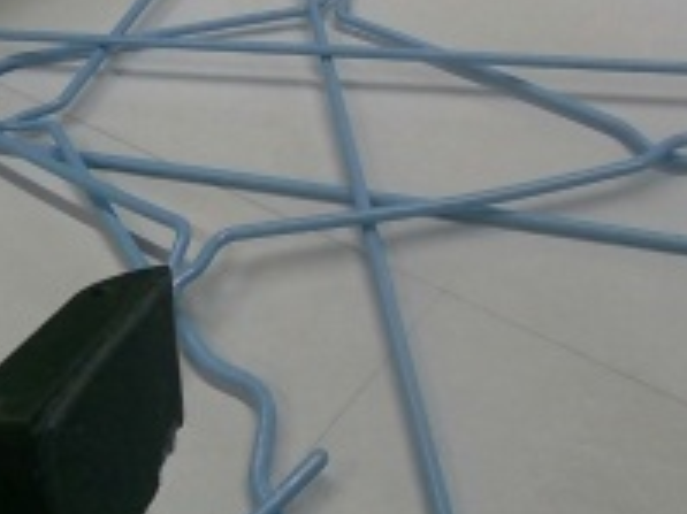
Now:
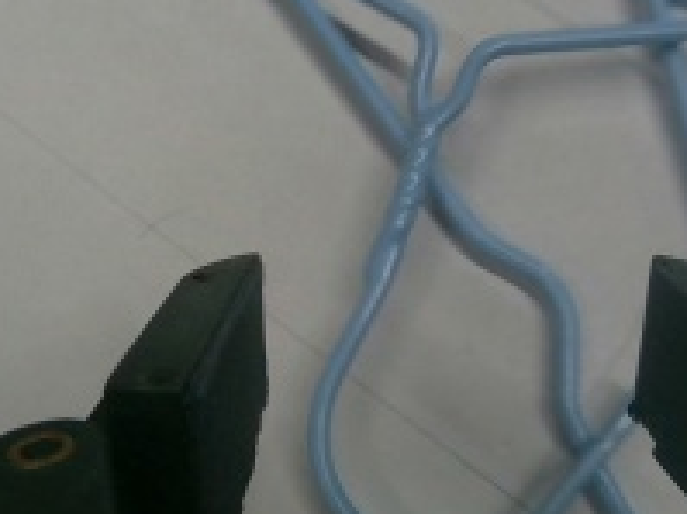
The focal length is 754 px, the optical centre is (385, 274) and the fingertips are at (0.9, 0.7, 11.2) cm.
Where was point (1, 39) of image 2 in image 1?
out of view
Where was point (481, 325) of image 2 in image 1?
[208, 430]
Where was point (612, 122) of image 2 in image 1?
[331, 285]
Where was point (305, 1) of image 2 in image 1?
[116, 225]
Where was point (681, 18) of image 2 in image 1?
[376, 210]
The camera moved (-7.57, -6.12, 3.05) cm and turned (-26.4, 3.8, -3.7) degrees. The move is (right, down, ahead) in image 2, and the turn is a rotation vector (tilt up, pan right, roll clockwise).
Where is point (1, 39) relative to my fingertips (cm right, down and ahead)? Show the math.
Same point in image 1: out of view, so can't triangulate
Estimated depth ≈ 16.5 cm
Right of the camera = (x - centre x) · depth / focal length = (1 - 385) · 16.5 / 754 = -8.4 cm
Down from the camera = (y - centre y) · depth / focal length = (39 - 274) · 16.5 / 754 = -5.1 cm
Offset = (right, down, depth) - fingertips = (-8.4, -5.1, 16.5) - (0.9, 0.7, 11.2) = (-9.3, -5.8, 5.3) cm
Is that point where the fingertips would close? no
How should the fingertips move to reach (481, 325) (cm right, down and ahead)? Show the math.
Same point in image 1: (208, 430)
Lens distortion: small
Corrected for the turn = (208, 430) rotated by (26.4, -3.8, 3.7) degrees = (152, 62)
Disparity in x = 152 - 481 = -329 px
Pixels from centre = 152 - 385 = -233 px
Depth = (focal length · move right - pixels from centre · move ahead) / disparity = (754 · (-7.57) - (-233) · 3.05) / (-329) = (-5707.78 - (-710.65)) / (-329) = -4997.13 / (-329) = 15.2 cm
Right of the camera = (x - centre x) · depth / focal length = (481 - 385) · 15.2 / 754 = 1.9 cm
Down from the camera = (y - centre y) · depth / focal length = (325 - 274) · 15.2 / 754 = 1.0 cm
Offset = (right, down, depth) - fingertips = (1.9, 1.0, 15.2) - (0.9, 0.7, 11.2) = (1.0, 0.3, 4.0) cm
Is that point where the fingertips would close? no
